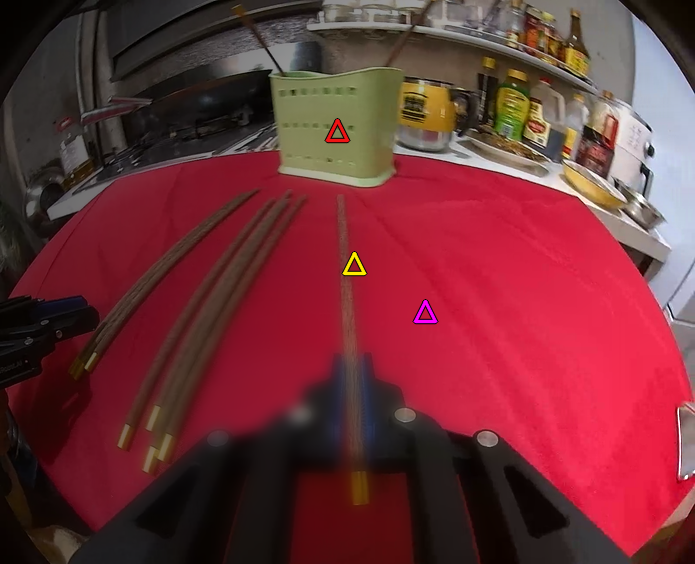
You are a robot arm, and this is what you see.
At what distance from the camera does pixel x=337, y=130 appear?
I'd say 24.0 cm.

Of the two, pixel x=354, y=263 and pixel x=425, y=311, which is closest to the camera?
Looks like pixel x=425, y=311.

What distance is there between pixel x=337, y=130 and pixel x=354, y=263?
Roughly 16.0 cm in a straight line.

